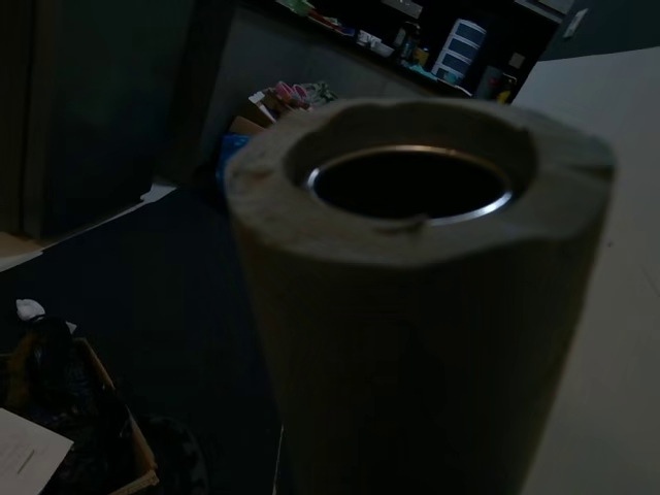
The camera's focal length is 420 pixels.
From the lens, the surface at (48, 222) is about 106 cm away.
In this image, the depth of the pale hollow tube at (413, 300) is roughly 6 cm.
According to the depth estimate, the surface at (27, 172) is 98 cm from the camera.
